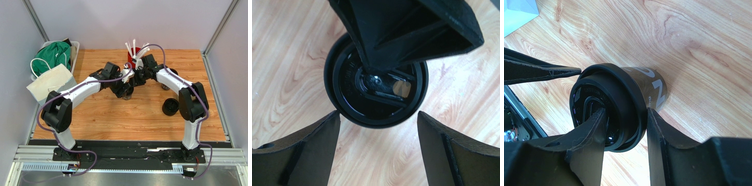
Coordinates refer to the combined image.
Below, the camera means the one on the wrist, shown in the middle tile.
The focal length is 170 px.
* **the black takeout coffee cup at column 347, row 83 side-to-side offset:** left: 1 inch
